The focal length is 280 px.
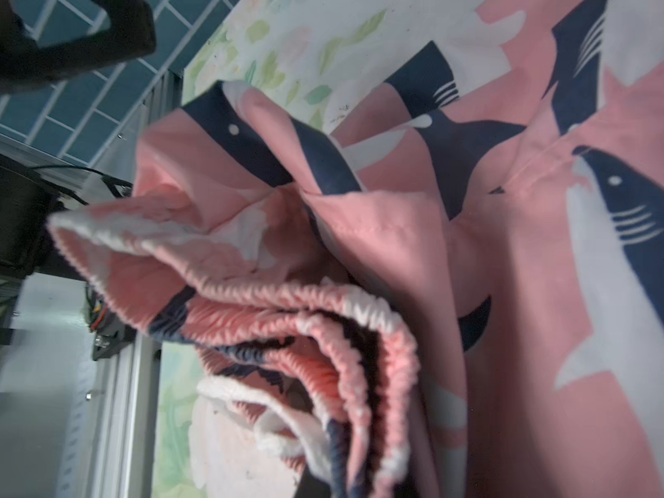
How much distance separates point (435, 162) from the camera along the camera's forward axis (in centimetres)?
12.0

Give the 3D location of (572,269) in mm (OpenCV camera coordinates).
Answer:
(58, 4, 64)

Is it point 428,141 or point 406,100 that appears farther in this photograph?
point 406,100

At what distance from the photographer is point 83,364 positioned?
1.024 feet

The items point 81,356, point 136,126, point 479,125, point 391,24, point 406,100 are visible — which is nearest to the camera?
point 479,125

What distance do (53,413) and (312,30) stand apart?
0.464 meters

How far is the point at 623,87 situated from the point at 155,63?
1.784 ft

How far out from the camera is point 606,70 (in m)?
0.075

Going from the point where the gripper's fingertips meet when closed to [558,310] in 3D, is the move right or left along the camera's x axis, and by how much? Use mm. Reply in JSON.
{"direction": "right", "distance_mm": 49}

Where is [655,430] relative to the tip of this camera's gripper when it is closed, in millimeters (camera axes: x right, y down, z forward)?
(57, -20, -44)

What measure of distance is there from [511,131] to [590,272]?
0.211 ft

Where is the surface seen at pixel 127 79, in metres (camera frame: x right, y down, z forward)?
(-0.307, -0.239, 0.444)

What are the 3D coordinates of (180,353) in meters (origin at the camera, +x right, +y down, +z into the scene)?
(-0.117, 0.076, 0.221)

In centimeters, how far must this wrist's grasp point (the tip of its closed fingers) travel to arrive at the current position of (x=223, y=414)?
11.4

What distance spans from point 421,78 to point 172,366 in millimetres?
253

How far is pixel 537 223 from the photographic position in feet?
0.240

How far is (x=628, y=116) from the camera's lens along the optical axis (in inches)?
2.61

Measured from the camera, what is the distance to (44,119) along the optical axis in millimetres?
462

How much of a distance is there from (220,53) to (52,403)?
430mm

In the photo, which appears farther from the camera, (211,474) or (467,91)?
(211,474)

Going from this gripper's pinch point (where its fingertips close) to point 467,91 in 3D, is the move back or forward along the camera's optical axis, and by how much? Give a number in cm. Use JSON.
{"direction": "forward", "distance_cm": 3.6}

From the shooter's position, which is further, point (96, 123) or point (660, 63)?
point (96, 123)

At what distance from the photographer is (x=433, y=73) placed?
0.481ft

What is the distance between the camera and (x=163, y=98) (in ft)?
1.362

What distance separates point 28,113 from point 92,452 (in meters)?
0.479

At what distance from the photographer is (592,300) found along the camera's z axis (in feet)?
0.198

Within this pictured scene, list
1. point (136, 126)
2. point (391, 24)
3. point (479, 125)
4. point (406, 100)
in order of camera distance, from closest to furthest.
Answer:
1. point (479, 125)
2. point (406, 100)
3. point (391, 24)
4. point (136, 126)
